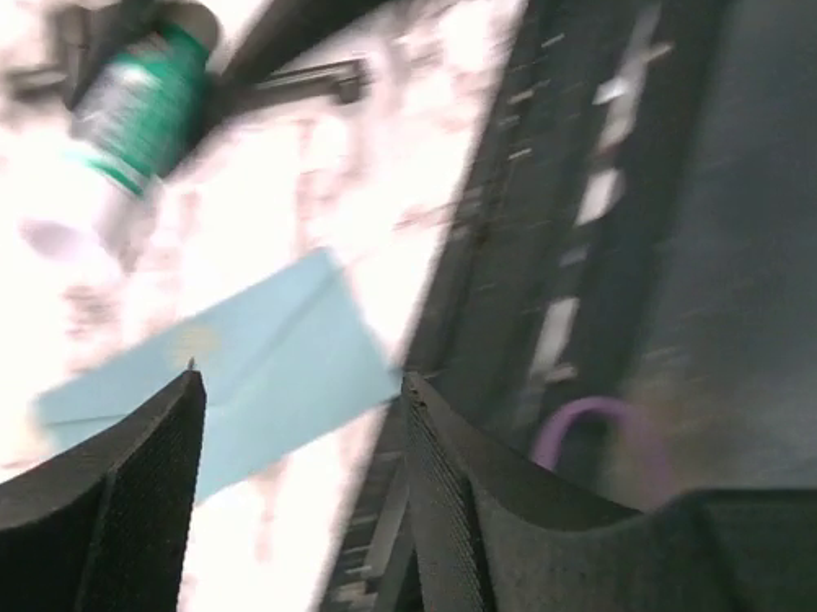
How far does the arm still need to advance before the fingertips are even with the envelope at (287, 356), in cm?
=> 16.7 cm
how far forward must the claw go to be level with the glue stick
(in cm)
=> 2.9 cm
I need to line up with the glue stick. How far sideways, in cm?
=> 3.3 cm to the left
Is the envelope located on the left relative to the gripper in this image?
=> yep
